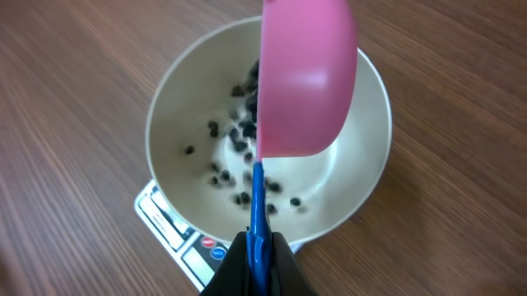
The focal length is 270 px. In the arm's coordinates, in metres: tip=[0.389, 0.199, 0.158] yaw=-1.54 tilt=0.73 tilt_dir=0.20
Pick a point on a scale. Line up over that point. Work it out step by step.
Scale: pixel (196, 252)
Going straight down, the gripper lands at: (287, 234)
Error right in the image ~ -0.084 m
Error up in the image ~ -0.016 m
Image right, in the arm's axes = (cos(yaw), sin(yaw)) = (cos(-1.54), sin(-1.54)) = (0.031, -1.000)
Image up, in the arm's axes = (-sin(yaw), cos(yaw)) = (1.000, 0.031)
Move = error right * image right + error up * image up = -0.084 * (0.031, -1.000) + (-0.016) * (1.000, 0.031) = (-0.019, 0.084) m
Target = tip + move = (0.389, 0.199) + (-0.019, 0.084) = (0.370, 0.283) m
Length of the move = sqrt((-0.019)**2 + 0.084**2) = 0.086 m
Lined up before the move (within 0.02 m)? 0.086 >= 0.02, so no
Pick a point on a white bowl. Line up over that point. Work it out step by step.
White bowl: pixel (332, 178)
Going straight down, the gripper lands at: (287, 234)
Error right in the image ~ 0.039 m
Error up in the image ~ 0.046 m
Image right, in the arm's axes = (cos(yaw), sin(yaw)) = (cos(-1.54), sin(-1.54)) = (0.031, -1.000)
Image up, in the arm's axes = (-sin(yaw), cos(yaw)) = (1.000, 0.031)
Move = error right * image right + error up * image up = 0.039 * (0.031, -1.000) + 0.046 * (1.000, 0.031) = (0.047, -0.038) m
Target = tip + move = (0.389, 0.199) + (0.047, -0.038) = (0.436, 0.161) m
Length of the move = sqrt(0.047**2 + (-0.038)**2) = 0.060 m
Lined up before the move (within 0.02 m)? 0.060 >= 0.02, so no
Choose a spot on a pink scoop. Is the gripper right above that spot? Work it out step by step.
Pink scoop: pixel (308, 54)
Going straight down, the gripper lands at: (287, 234)
Error right in the image ~ 0.019 m
Error up in the image ~ 0.062 m
Image right, in the arm's axes = (cos(yaw), sin(yaw)) = (cos(-1.54), sin(-1.54)) = (0.031, -1.000)
Image up, in the arm's axes = (-sin(yaw), cos(yaw)) = (1.000, 0.031)
Move = error right * image right + error up * image up = 0.019 * (0.031, -1.000) + 0.062 * (1.000, 0.031) = (0.063, -0.017) m
Target = tip + move = (0.389, 0.199) + (0.063, -0.017) = (0.452, 0.182) m
Length of the move = sqrt(0.063**2 + (-0.017)**2) = 0.065 m
Lined up (within 0.02 m)? 0.065 >= 0.02, so no
